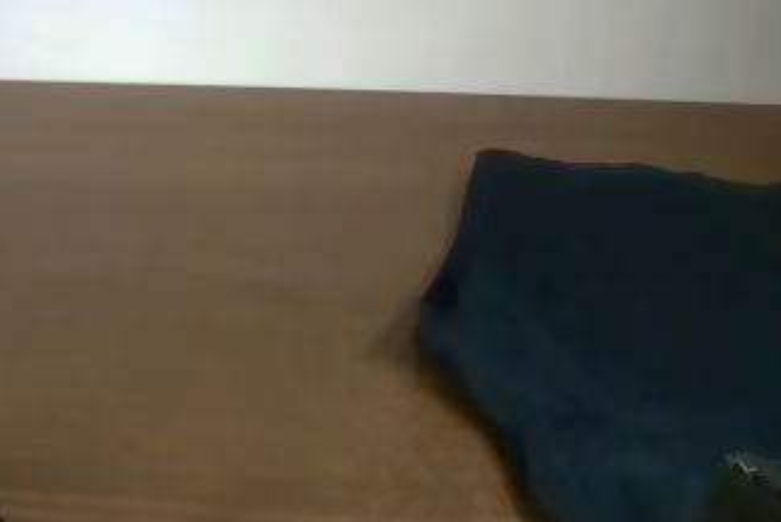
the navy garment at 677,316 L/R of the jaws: right
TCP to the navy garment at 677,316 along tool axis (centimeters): 26.2
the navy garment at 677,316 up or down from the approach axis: down
